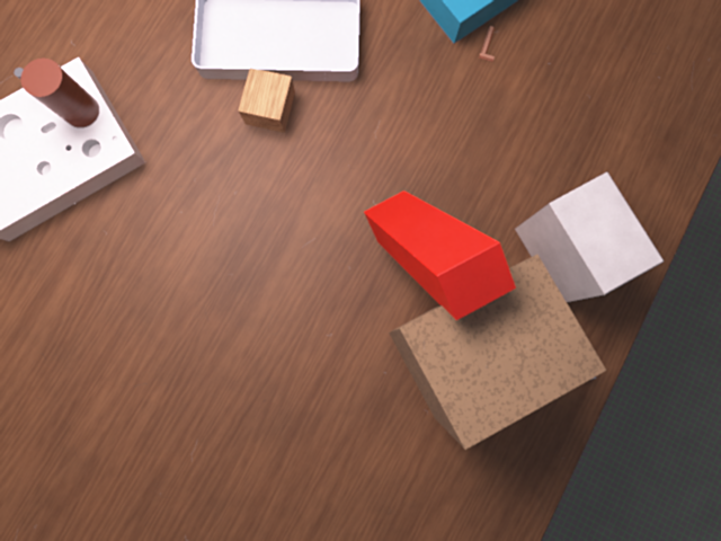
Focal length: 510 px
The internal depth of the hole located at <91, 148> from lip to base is 0.014 m.
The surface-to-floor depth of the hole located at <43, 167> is 0.010 m.
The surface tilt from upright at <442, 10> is 1°.
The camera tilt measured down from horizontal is 82°.
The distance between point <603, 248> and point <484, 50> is 0.261 m.
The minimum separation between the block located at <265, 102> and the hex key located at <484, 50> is 0.201 m.
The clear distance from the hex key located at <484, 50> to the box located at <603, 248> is 0.170 m.
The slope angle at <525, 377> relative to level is 0°.
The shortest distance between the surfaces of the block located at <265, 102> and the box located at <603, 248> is 0.261 m.
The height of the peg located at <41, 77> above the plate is 0.066 m.
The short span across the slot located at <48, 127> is 0.009 m.
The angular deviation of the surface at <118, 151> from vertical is 90°.
